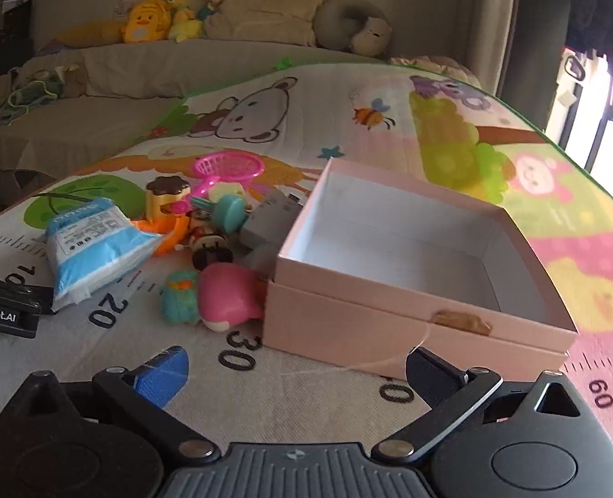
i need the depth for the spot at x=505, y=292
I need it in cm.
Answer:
About 26.9 centimeters.
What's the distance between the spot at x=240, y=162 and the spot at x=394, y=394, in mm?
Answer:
About 304 millimeters.
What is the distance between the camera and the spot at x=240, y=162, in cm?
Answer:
About 38.7 centimeters.
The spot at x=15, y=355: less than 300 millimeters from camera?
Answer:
Yes.
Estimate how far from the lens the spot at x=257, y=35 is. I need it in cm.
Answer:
About 114.4 centimeters.
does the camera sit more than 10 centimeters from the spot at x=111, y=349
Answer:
Yes.
